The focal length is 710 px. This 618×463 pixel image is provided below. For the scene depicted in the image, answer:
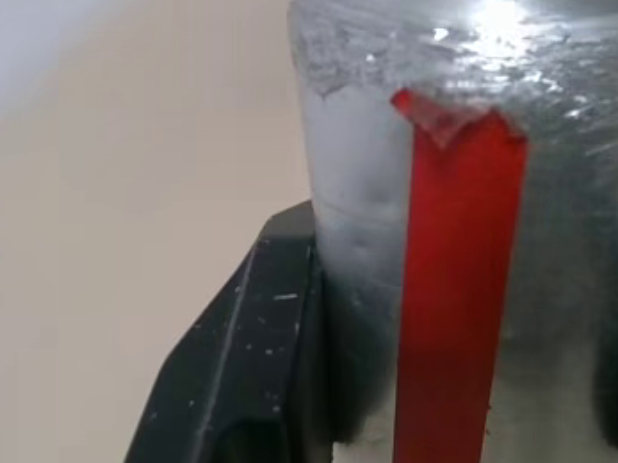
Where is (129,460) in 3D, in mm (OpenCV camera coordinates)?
(-15, 19, 63)

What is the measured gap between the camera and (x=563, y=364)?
6.6cm

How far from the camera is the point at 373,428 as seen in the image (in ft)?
0.259

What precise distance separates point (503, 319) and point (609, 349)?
0.013 meters

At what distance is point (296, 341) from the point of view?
66 millimetres

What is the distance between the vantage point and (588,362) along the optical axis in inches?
2.63

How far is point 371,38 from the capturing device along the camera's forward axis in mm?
60

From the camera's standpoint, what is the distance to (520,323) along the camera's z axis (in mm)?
63

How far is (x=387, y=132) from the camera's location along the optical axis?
0.060 metres

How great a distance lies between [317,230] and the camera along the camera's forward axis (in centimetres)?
7.5

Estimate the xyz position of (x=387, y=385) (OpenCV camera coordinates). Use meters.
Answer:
(0.008, 0.016, 0.074)

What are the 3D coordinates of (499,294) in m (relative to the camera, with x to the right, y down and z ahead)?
(0.017, 0.006, 0.062)

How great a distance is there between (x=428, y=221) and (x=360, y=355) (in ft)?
0.065

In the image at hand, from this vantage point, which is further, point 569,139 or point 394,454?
point 394,454

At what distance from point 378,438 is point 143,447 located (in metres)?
0.027

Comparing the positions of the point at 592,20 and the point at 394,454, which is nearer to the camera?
the point at 592,20

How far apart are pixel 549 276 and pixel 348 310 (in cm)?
2.1

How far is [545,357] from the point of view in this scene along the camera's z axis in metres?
0.065

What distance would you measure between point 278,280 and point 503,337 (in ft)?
0.076
